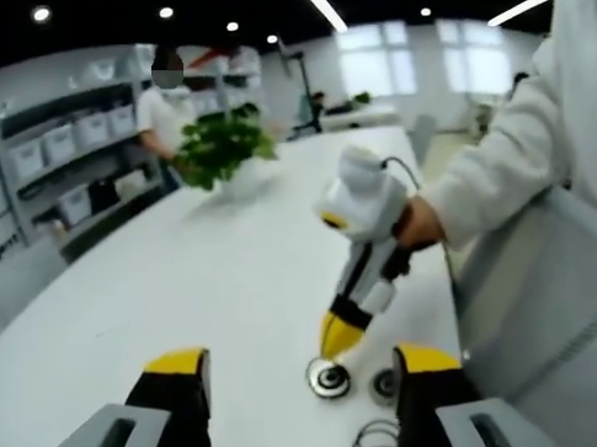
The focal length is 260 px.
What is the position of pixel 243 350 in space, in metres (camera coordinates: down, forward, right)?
(0.170, 0.317, -0.074)

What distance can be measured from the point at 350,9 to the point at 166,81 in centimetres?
424.2

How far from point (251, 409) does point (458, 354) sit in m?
0.243

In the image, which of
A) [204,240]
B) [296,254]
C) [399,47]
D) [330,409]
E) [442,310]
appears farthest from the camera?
[399,47]

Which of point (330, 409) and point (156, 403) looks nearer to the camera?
point (156, 403)

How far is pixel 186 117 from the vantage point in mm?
1479

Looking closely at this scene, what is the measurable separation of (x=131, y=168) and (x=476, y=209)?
10.245 ft

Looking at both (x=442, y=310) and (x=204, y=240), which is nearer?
(x=442, y=310)

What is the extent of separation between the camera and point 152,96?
1.302 meters

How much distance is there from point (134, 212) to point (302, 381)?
2850 millimetres

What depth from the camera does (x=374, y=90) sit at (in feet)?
14.501

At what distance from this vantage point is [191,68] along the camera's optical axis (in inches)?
124.02

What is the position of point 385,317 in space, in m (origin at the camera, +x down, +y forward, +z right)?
(0.123, 0.317, 0.116)

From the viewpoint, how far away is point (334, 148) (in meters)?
1.333

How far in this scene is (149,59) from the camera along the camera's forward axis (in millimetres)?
2068

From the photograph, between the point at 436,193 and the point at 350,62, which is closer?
the point at 436,193

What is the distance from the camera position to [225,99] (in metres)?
3.204

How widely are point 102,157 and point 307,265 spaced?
2.769 meters

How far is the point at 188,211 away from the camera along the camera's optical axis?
2.981 ft

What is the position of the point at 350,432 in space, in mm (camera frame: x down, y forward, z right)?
(203, 191, 51)

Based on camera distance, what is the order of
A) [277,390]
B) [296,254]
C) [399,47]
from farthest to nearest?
[399,47] > [296,254] > [277,390]

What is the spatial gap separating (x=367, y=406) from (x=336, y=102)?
207.89 inches

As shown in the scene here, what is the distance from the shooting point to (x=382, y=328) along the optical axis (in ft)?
0.996
